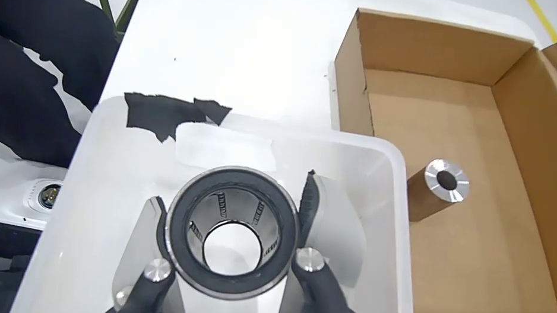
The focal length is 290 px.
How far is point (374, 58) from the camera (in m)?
0.318
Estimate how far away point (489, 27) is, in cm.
38.6
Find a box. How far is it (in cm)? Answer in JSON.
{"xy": [430, 117], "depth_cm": 30.7}
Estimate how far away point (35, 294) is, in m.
0.143
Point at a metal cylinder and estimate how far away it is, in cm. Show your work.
Location: (437, 185)
Endpoints: (424, 167), (443, 208)
Apparent span = √((443 − 424)² + (208 − 167)²) = 45 px
Physical span ≈ 3.6 cm
Depth = focal length × physical span / apparent span = 290 × 3.6 / 45 = 23.2 cm
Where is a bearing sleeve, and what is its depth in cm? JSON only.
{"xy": [233, 179], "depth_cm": 11.3}
